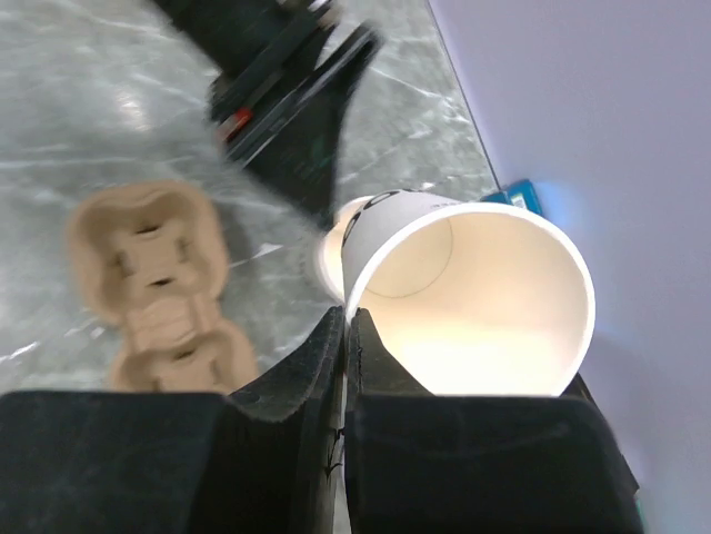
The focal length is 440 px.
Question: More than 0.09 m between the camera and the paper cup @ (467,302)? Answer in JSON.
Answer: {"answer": true}

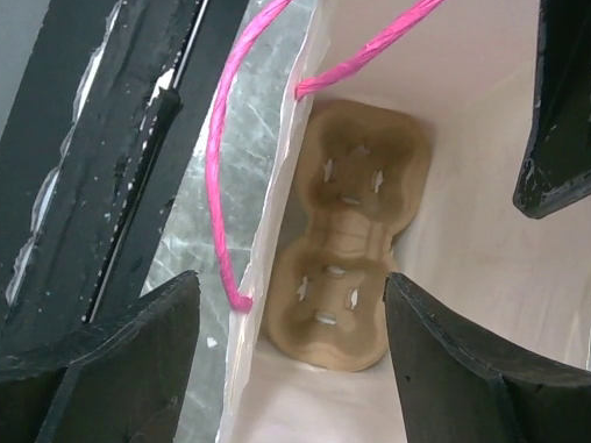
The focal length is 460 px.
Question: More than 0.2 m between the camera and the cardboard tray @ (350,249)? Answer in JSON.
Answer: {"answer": true}

